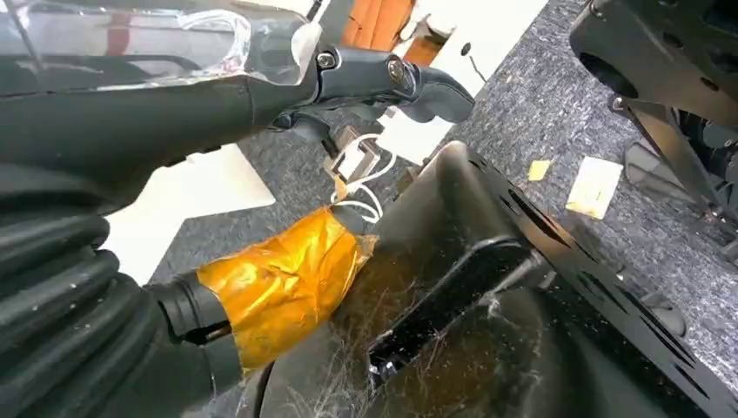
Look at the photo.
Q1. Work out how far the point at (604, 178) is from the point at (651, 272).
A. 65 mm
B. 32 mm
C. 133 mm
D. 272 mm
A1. C

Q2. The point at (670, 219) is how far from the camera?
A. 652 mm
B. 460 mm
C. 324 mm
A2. B

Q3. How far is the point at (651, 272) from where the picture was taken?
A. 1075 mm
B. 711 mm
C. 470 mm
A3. C

